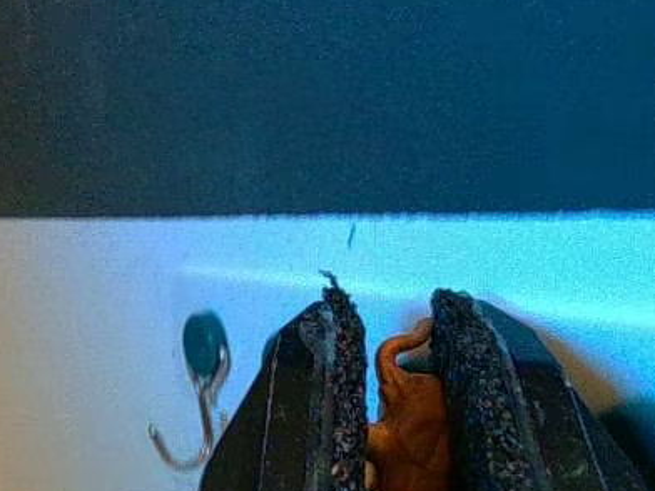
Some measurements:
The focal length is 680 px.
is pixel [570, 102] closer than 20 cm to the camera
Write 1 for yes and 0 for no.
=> 1
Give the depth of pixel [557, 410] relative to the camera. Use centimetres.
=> 7.8 cm
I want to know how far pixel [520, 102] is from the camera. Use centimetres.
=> 10.5 cm
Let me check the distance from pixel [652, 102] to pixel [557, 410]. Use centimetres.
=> 4.3 cm
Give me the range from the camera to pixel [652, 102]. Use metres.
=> 0.089 m
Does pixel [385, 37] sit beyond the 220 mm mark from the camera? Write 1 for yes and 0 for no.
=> 0
